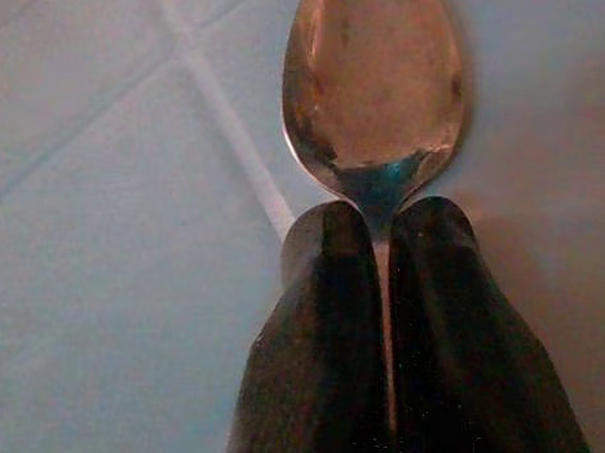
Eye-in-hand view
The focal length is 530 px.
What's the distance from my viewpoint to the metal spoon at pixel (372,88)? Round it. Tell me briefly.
The metal spoon at pixel (372,88) is at a depth of 12 centimeters.
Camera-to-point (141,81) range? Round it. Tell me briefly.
Seen from the camera, point (141,81) lies at a depth of 17 centimeters.
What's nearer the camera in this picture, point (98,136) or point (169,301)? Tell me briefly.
Comparing point (98,136) with point (169,301), the nearer to the camera is point (169,301).
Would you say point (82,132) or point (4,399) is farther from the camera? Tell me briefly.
Between point (4,399) and point (82,132), the one that lies farther from the camera is point (82,132).
